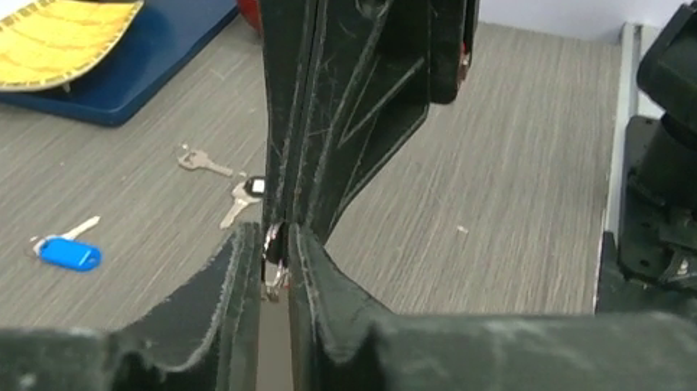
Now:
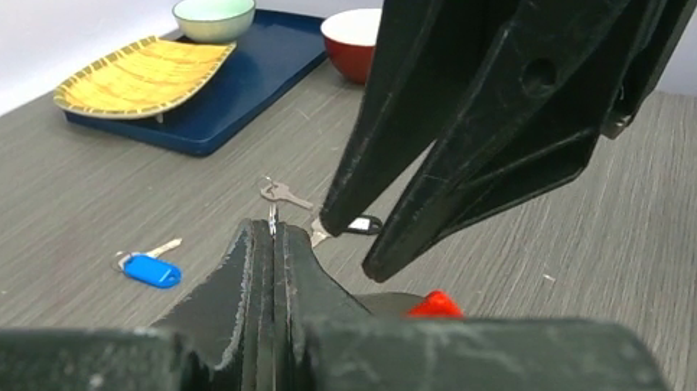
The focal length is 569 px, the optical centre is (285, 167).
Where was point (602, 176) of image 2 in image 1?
[509, 125]
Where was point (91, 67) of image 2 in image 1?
out of view
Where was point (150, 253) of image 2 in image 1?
[67, 235]
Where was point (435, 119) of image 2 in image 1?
moved
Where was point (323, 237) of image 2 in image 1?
[245, 204]
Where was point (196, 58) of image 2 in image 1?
[101, 18]
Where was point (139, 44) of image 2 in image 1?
[37, 4]
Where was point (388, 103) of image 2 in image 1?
moved
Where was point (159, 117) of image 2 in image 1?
[65, 86]
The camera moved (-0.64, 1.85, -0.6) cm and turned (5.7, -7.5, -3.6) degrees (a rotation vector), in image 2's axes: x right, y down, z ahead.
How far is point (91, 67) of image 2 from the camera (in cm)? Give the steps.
In image 1: out of view, so can't triangulate
Estimated depth ≈ 68.0 cm
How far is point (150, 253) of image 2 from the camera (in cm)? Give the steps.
In image 1: (67, 235)
Lens distortion: small
Without the rotation = (67, 235) rotated by (-5.7, 7.5, 3.6) degrees = (141, 278)
Disparity in y = 278 − 253 = 25 px
Pixels from centre = 278 − 167 = 111 px
Depth = (focal length × move down − pixels from centre × move ahead) / disparity = (569 × 1.85 − 111 × (-0.6)) / 25 = (1052.65 − (-66.6)) / 25 = 1119.25 / 25 = 44.8 cm
